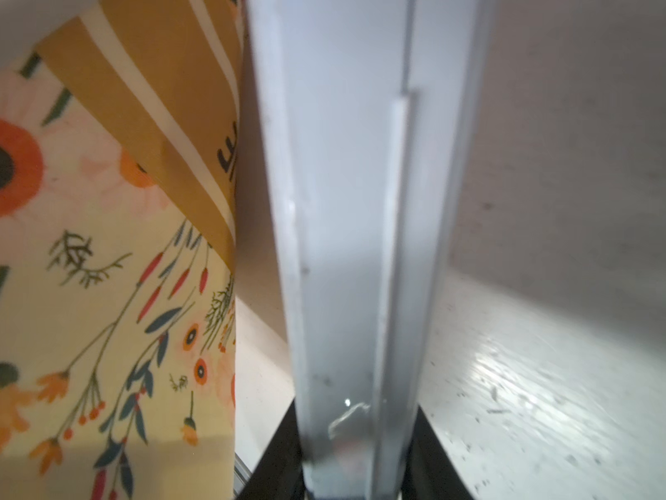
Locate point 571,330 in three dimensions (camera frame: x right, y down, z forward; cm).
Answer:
(9.9, 3.1, 10.9)

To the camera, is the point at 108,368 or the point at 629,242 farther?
the point at 108,368

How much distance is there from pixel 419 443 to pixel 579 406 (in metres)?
0.092

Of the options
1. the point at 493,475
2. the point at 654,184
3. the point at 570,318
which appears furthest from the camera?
the point at 493,475

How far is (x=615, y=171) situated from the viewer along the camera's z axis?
95 millimetres

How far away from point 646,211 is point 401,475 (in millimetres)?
116

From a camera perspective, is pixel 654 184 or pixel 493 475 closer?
pixel 654 184

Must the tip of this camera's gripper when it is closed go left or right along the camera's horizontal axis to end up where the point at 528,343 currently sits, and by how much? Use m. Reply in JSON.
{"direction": "right", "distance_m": 0.080}

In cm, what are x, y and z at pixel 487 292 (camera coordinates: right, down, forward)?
(7.4, 1.9, 12.8)

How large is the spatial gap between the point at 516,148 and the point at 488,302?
6.5 centimetres

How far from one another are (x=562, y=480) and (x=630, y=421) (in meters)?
0.040

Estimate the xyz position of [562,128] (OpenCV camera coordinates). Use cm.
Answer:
(9.0, -4.4, 10.3)

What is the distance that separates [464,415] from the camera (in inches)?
5.58

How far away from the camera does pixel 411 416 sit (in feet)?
0.234

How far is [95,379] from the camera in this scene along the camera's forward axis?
115 mm

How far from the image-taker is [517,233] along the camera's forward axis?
117mm

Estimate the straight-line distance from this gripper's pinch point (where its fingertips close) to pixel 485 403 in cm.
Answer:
8.1

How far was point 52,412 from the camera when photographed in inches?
4.10

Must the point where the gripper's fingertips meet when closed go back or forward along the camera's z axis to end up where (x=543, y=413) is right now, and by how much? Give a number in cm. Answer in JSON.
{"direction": "forward", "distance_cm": 2.3}

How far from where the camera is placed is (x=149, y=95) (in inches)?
4.58

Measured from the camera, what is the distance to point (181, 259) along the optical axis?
0.145 m

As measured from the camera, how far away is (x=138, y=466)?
134mm

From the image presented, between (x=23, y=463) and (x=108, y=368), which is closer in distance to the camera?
(x=23, y=463)

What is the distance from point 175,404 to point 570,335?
19.2 cm

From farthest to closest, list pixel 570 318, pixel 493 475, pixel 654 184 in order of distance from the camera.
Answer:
1. pixel 493 475
2. pixel 570 318
3. pixel 654 184

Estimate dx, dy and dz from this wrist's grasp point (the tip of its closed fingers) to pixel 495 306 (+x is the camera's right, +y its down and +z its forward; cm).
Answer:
(6.9, -2.5, 3.1)

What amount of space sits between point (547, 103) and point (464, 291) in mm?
82
